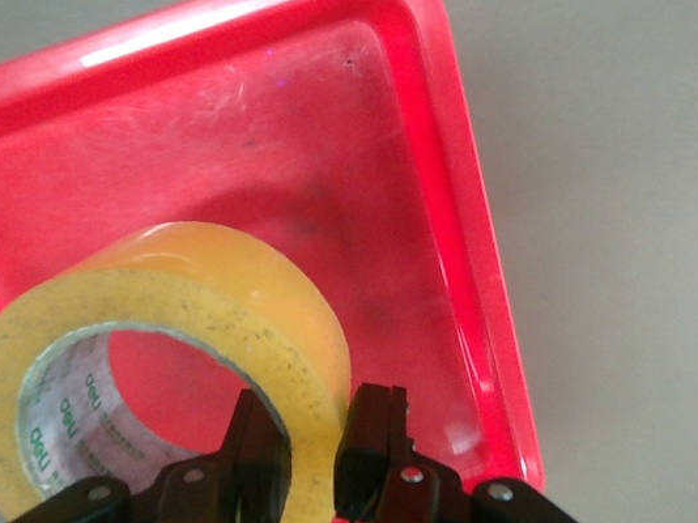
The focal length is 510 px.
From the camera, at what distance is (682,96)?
0.837 ft

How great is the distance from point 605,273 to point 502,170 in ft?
0.302

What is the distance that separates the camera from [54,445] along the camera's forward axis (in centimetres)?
14.7

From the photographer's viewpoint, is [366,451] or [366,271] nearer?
[366,451]

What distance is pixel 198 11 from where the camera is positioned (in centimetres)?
19.8

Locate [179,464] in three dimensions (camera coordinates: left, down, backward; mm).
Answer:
(36, 44, -109)

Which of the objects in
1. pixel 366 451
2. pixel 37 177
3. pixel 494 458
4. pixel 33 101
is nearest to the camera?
pixel 366 451

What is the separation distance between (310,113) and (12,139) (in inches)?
5.34

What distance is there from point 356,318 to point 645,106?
18.7cm

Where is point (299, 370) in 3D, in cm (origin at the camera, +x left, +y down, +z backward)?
(1.2, 2.6, -12.3)

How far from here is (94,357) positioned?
172mm

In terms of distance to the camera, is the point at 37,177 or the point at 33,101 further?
the point at 37,177

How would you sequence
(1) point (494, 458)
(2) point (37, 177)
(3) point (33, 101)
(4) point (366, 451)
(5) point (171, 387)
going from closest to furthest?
(4) point (366, 451)
(3) point (33, 101)
(2) point (37, 177)
(5) point (171, 387)
(1) point (494, 458)

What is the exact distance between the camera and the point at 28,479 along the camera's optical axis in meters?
0.138

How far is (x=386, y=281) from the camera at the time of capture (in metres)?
0.274

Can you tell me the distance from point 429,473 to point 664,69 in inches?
9.73

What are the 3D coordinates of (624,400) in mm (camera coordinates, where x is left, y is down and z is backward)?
(-178, 90, -326)

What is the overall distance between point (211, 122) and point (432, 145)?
0.340 ft

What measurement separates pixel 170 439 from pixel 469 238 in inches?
8.09

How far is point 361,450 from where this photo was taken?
114 mm

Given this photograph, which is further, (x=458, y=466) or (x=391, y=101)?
(x=458, y=466)

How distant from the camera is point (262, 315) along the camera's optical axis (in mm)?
120

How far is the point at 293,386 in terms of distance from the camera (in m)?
0.124
